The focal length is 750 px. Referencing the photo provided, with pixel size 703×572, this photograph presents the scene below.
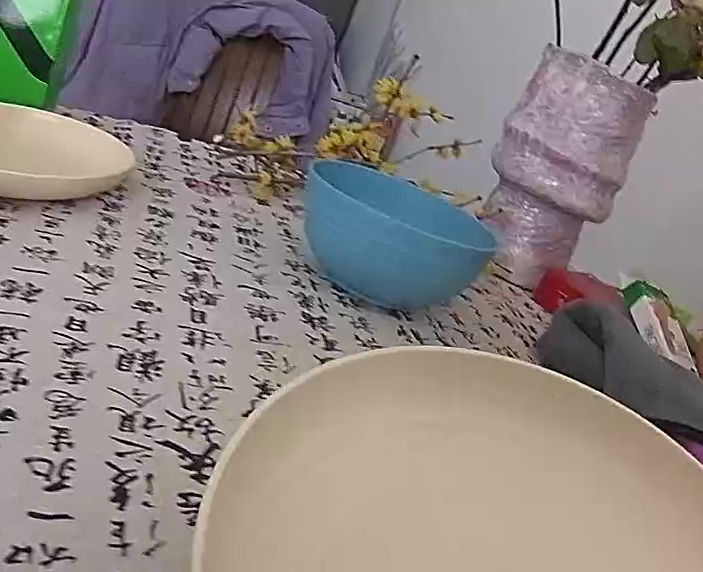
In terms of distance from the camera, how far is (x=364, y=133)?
2.113 feet

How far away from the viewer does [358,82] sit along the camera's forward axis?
2.713 metres

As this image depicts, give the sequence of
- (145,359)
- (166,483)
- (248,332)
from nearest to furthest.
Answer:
(166,483) → (145,359) → (248,332)

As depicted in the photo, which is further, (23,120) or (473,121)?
(473,121)

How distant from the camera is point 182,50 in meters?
1.233

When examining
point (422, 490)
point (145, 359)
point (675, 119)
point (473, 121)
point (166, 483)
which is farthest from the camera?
point (473, 121)

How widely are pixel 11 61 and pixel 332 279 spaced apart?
1.127 ft

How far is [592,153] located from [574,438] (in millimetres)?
510

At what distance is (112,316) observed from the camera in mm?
374

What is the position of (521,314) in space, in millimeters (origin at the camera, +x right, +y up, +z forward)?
(152, -22, 658)

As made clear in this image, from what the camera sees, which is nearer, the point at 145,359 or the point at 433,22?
the point at 145,359

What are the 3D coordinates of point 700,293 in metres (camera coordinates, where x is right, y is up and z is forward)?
(0.485, 0.008, 0.960)

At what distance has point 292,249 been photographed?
57.4 cm

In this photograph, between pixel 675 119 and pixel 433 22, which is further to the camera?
pixel 433 22

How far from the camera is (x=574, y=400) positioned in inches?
9.50

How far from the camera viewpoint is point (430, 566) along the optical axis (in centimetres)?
20.0

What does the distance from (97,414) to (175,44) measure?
3.504 ft

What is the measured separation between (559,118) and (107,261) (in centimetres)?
45.7

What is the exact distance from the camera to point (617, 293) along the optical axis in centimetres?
71.4

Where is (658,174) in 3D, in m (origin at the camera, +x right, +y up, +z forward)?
(0.488, 0.190, 1.111)

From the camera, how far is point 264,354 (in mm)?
401

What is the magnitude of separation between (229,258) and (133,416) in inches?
8.61

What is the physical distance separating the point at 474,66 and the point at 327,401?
182.7 cm
